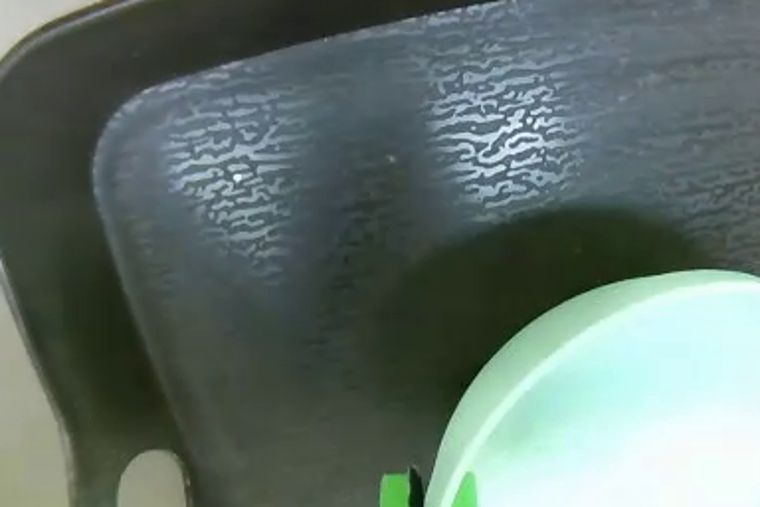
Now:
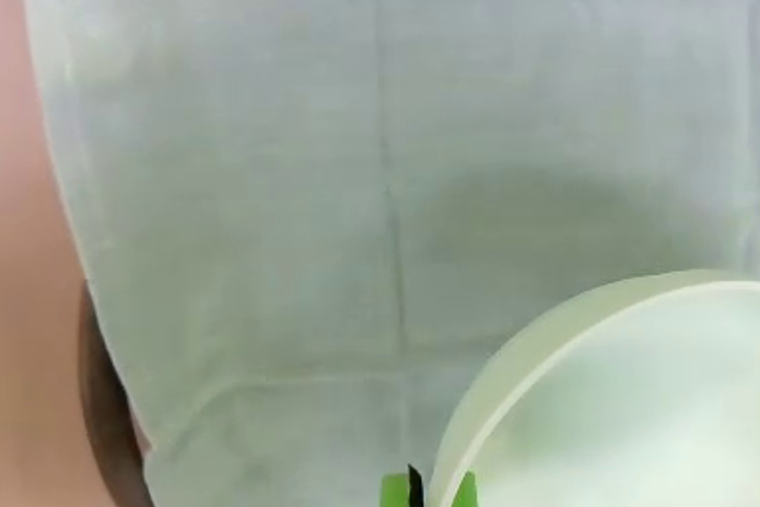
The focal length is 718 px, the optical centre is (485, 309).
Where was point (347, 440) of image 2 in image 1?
out of view
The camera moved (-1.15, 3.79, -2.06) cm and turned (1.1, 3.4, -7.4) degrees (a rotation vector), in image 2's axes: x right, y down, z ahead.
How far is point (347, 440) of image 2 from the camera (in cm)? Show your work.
Match in image 1: out of view, so can't triangulate
Estimated depth ≈ 21.8 cm
